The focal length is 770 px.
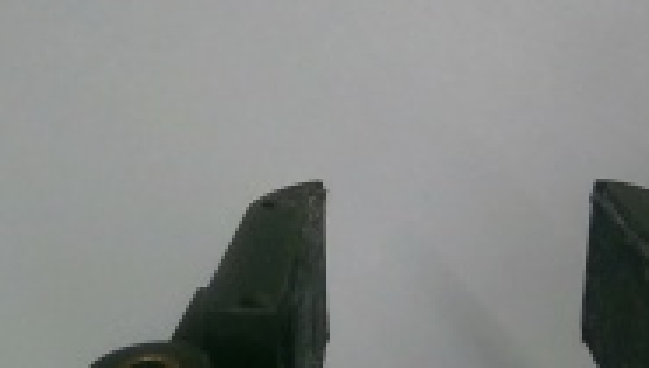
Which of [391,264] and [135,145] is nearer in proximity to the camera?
[391,264]

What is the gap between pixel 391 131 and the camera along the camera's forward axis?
182 millimetres

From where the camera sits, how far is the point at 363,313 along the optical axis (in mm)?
163

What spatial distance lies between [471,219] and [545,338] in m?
0.031

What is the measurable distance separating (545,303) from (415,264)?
0.029 meters

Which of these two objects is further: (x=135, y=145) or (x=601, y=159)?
(x=135, y=145)

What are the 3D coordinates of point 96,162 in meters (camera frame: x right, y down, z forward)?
(-0.059, -0.005, 0.206)

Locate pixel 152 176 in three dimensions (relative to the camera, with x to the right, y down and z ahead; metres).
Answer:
(-0.043, -0.002, 0.198)

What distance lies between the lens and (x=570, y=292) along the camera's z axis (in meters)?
0.151

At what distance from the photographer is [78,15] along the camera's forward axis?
0.233m

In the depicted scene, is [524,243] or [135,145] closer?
[524,243]

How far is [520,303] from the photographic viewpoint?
0.153m

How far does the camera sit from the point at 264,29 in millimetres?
209

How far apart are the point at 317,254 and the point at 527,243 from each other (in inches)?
2.87

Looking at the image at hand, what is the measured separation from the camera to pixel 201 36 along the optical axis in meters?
0.215

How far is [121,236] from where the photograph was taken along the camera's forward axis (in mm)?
193

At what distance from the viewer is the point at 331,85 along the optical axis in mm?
194

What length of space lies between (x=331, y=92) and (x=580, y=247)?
7.4cm

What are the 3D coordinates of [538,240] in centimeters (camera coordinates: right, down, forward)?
(4.6, 1.2, 15.8)

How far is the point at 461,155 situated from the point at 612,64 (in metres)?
0.041

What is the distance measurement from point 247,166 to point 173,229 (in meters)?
0.023
